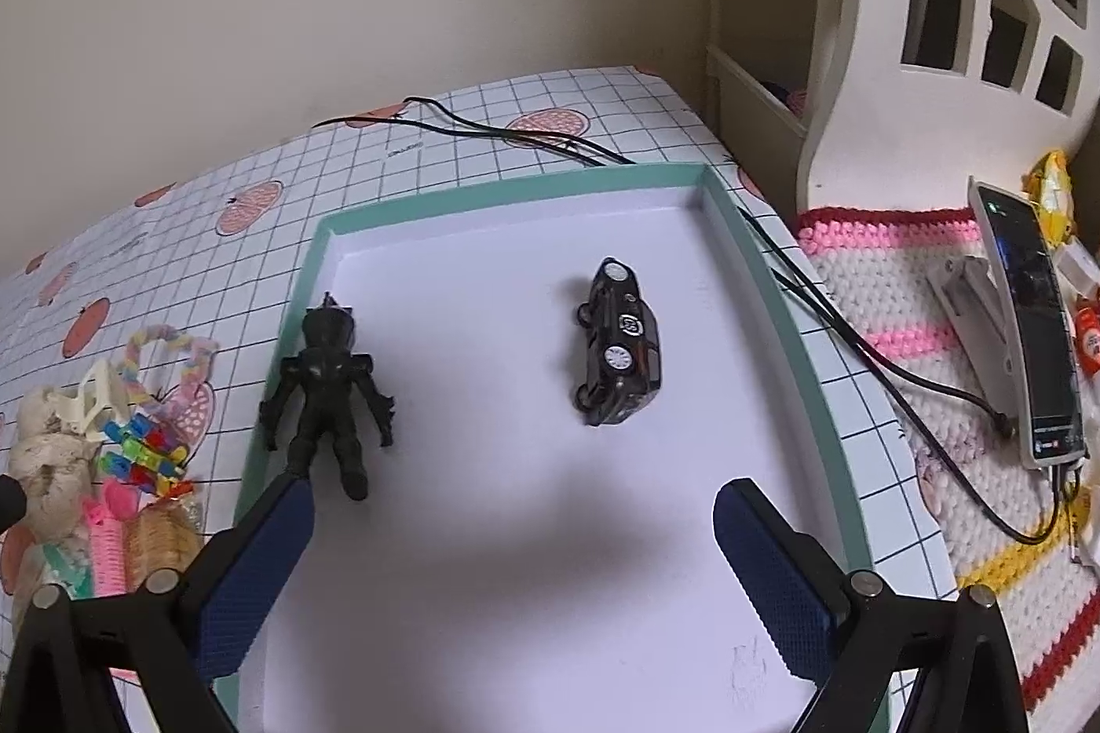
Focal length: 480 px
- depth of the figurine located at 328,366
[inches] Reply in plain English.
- Looking through the camera, the figurine located at 328,366 is about 8.0 inches away.
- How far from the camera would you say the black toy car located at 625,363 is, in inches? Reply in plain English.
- Relative to the camera, the black toy car located at 625,363 sits at a depth of 6.7 inches.
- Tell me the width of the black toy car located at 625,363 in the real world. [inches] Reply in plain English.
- The physical width of the black toy car located at 625,363 comes out to 1.1 inches.
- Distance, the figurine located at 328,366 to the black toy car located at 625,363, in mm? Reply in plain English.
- The 3D distance between the figurine located at 328,366 and the black toy car located at 625,363 comes to 125 millimeters.
